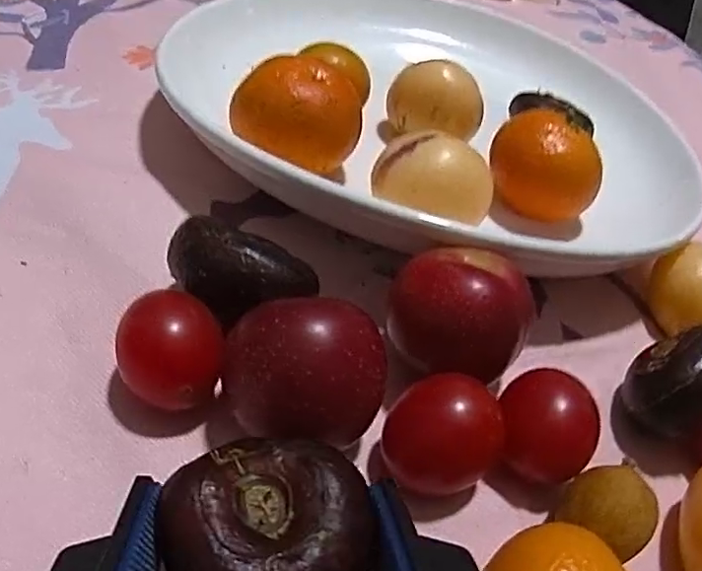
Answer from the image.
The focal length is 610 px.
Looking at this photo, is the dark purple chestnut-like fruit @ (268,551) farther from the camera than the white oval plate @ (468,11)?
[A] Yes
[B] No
B

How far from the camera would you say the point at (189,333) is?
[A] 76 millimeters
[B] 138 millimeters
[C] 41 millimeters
B

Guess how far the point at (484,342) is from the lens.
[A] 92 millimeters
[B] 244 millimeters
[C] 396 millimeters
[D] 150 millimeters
D

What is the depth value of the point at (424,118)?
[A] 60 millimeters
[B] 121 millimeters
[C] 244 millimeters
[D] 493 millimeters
C

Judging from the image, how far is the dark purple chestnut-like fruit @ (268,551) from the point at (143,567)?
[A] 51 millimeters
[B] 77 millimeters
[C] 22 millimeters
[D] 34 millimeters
C

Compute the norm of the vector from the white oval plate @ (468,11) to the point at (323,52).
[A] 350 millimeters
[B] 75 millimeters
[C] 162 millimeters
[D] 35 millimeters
C

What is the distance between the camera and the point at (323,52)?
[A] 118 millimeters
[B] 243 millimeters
B

